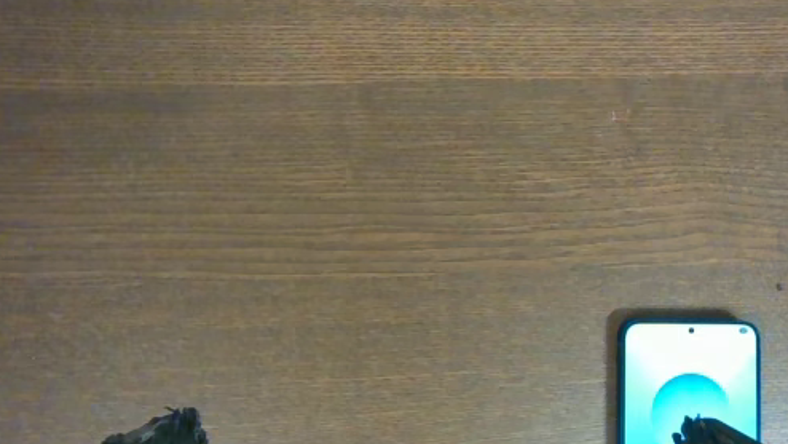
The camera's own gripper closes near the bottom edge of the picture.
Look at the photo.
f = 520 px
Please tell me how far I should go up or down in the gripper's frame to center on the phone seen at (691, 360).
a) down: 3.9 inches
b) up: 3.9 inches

a) down: 3.9 inches

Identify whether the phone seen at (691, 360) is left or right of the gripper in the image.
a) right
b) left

a) right

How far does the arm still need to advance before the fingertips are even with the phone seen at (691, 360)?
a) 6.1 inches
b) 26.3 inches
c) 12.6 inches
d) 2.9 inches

a) 6.1 inches

